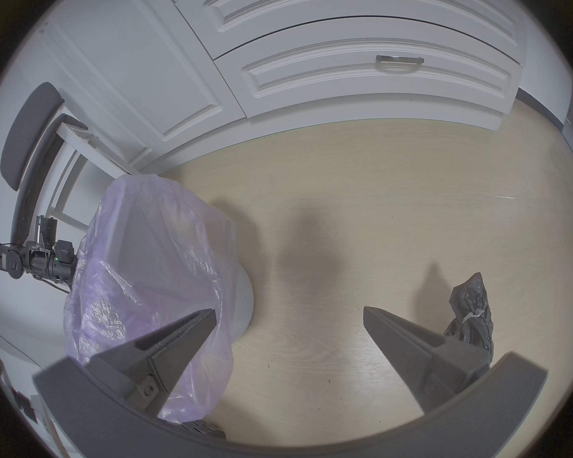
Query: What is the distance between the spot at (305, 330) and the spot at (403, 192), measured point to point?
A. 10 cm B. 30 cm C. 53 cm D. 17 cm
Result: B.
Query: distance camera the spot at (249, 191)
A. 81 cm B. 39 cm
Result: B.
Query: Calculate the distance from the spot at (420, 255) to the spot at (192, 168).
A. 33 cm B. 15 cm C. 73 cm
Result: C.
